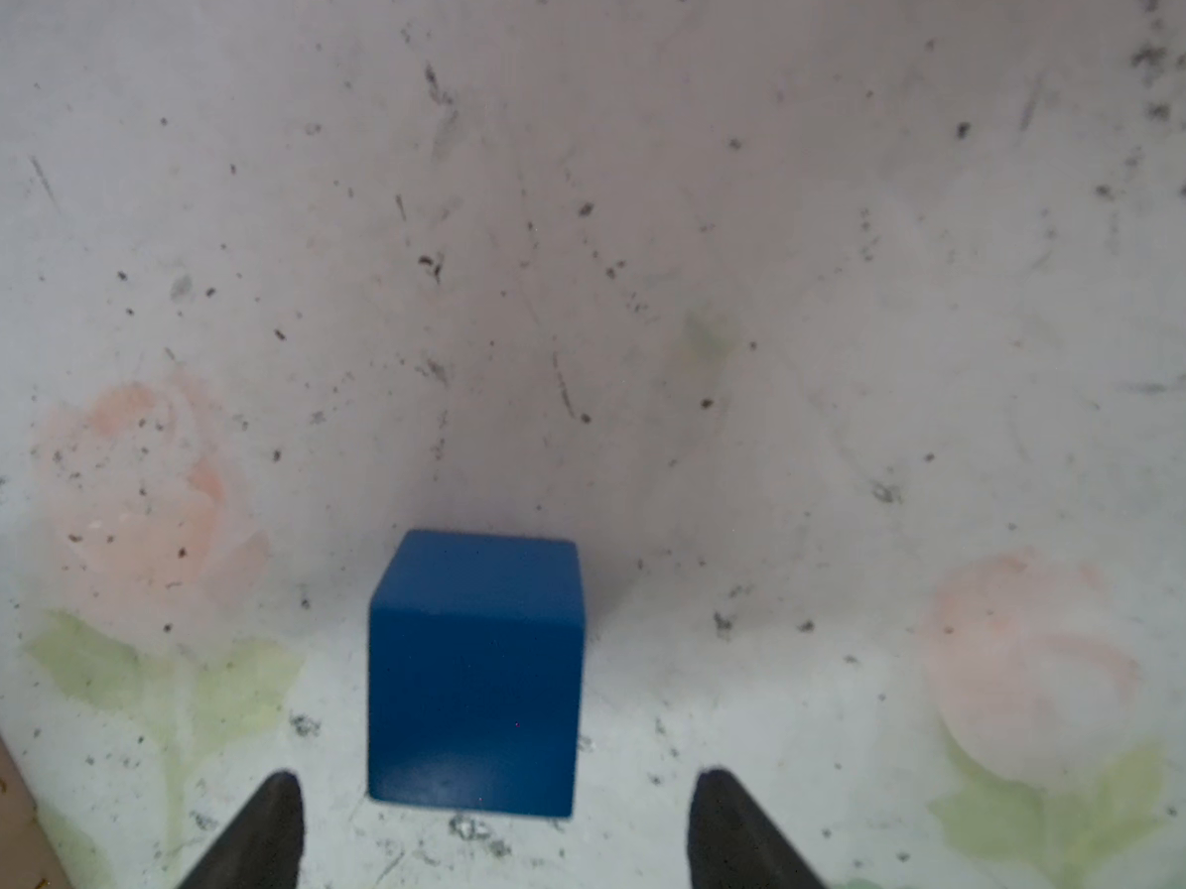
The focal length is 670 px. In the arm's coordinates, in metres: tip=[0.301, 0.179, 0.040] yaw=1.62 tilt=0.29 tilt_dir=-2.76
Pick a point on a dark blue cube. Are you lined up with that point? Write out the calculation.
Dark blue cube: at (472, 675)
Going straight down, the gripper lands at: (491, 799)
Offset right in the image ≈ -0.003 m
Offset up in the image ≈ 0.017 m
Image right, in the arm's axes = (cos(yaw), sin(yaw)) = (cos(1.62), sin(1.62)) = (-0.049, 0.999)
Image up, in the arm's axes = (-sin(yaw), cos(yaw)) = (-0.999, -0.049)
Move = offset right · image right + offset up · image up = -0.003 · (-0.049, 0.999) + 0.017 · (-0.999, -0.049) = (-0.017, -0.004) m
Goal = tip + move = (0.301, 0.179) + (-0.017, -0.004) = (0.284, 0.175) m
Distance to move = √((-0.017)² + (-0.004)²) = 0.017 m
Lined up (within 0.02 m)? 0.017 < 0.02, so yes
